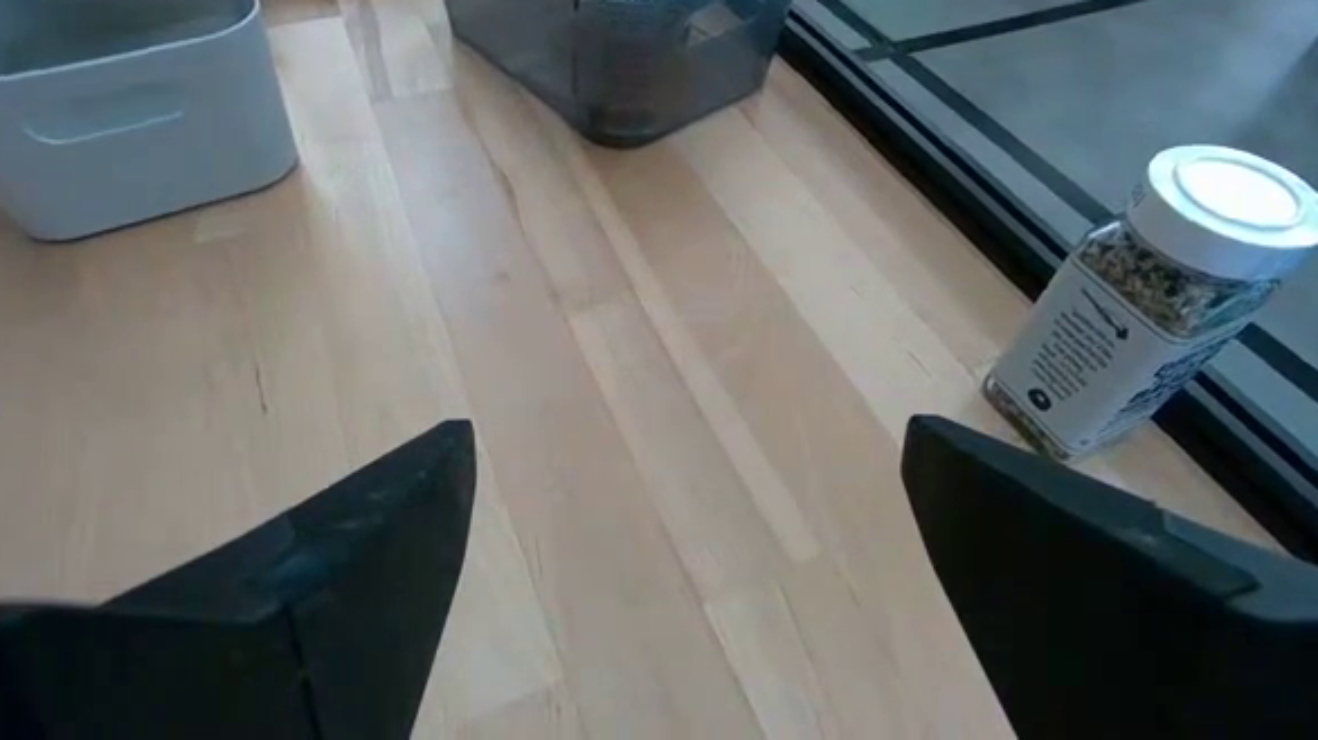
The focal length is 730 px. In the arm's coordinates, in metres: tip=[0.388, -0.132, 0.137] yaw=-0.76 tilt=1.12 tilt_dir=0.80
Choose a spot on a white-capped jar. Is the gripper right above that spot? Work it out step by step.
White-capped jar: at (1168, 277)
Going straight down, the gripper lands at: (645, 733)
Gap right in the picture ≈ 0.150 m
Gap up in the picture ≈ 0.095 m
Picture right, in the arm's axes = (cos(yaw), sin(yaw)) = (cos(-0.76), sin(-0.76)) = (0.725, -0.689)
Picture up, in the arm's axes = (-sin(yaw), cos(yaw)) = (0.689, 0.725)
Move = gap right × picture right + gap up × picture up = 0.150 × (0.725, -0.689) + 0.095 × (0.689, 0.725) = (0.174, -0.034) m
Goal = tip + move = (0.388, -0.132) + (0.174, -0.034) = (0.562, -0.166) m
Length of the move = √(0.174² + (-0.034)²) = 0.177 m
Lined up (within 0.02 m)? 0.177 ≥ 0.02, so no
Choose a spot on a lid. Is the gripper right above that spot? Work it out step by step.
Lid: at (1224, 212)
Going straight down, the gripper lands at: (645, 733)
Gap right in the picture ≈ 0.156 m
Gap up in the picture ≈ 0.100 m
Picture right, in the arm's axes = (cos(yaw), sin(yaw)) = (cos(-0.76), sin(-0.76)) = (0.725, -0.689)
Picture up, in the arm's axes = (-sin(yaw), cos(yaw)) = (0.689, 0.725)
Move = gap right × picture right + gap up × picture up = 0.156 × (0.725, -0.689) + 0.100 × (0.689, 0.725) = (0.182, -0.035) m
Goal = tip + move = (0.388, -0.132) + (0.182, -0.035) = (0.570, -0.167) m
Length of the move = √(0.182² + (-0.035)²) = 0.185 m
Lined up (within 0.02 m)? 0.185 ≥ 0.02, so no
